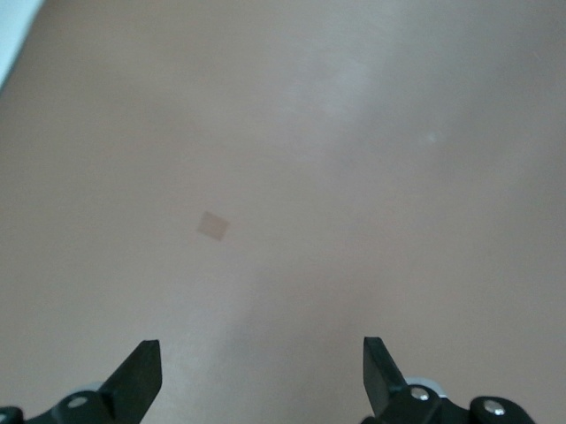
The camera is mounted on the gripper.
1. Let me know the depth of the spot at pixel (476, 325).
Estimated at 35cm.
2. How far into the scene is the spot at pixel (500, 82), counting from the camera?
34cm, roughly.
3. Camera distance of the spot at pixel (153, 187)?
Depth: 37cm.
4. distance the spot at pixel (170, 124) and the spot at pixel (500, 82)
I get 34cm.
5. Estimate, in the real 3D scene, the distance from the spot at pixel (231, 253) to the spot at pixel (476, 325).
It's about 27cm.
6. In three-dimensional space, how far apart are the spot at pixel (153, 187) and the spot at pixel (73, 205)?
Close to 10cm.
